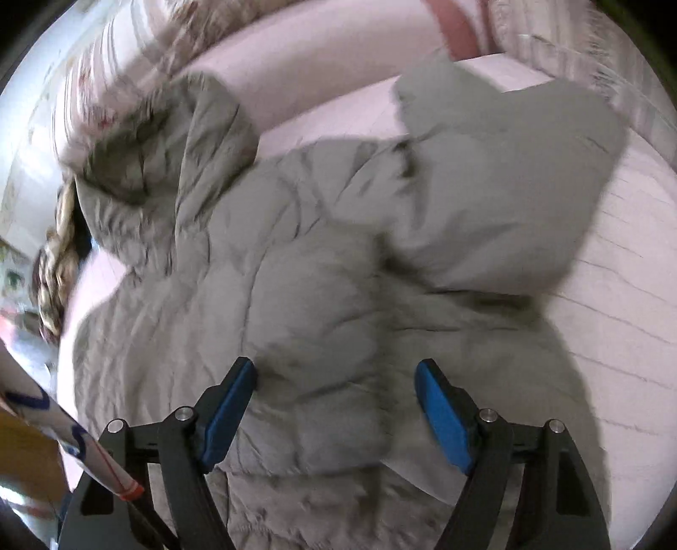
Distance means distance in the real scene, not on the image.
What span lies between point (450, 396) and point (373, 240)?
9.0 centimetres

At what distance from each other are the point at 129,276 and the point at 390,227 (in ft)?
1.135

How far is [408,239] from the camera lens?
126mm

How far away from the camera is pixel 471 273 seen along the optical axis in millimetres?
109

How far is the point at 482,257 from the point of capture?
4.03 inches

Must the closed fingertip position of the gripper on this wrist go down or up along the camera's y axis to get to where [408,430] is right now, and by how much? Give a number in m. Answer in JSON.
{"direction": "down", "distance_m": 0.024}

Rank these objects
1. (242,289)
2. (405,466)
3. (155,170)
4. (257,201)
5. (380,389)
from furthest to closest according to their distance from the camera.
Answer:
(155,170) → (257,201) → (242,289) → (380,389) → (405,466)

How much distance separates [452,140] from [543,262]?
0.073 meters

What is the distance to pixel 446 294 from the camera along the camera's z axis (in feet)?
0.416

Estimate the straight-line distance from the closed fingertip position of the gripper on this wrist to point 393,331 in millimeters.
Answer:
33

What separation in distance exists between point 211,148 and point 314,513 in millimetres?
332

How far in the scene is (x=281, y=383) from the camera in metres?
0.120

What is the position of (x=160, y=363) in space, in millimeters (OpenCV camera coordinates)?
(-153, 63, 184)

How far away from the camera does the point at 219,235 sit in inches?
8.96

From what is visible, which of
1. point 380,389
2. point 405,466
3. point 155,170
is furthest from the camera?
point 155,170

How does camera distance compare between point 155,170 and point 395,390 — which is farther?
point 155,170

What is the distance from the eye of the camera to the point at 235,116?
0.234 metres

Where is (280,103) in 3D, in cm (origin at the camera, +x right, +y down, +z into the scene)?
(-9.3, -32.5, 35.4)

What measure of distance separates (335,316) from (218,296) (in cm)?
11.8

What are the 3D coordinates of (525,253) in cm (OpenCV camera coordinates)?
(8.2, -1.7, 8.9)

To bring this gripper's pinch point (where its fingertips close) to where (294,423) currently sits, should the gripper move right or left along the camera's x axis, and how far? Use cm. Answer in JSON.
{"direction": "left", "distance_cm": 2.0}

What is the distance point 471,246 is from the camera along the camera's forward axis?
0.341 feet

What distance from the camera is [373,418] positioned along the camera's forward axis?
0.335 ft

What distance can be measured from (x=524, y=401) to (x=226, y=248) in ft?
0.784

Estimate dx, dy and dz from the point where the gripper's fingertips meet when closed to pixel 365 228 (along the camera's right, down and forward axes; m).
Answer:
(0.018, -0.076, 0.026)

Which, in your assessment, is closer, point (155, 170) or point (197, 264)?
point (197, 264)

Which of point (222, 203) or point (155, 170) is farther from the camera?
point (155, 170)
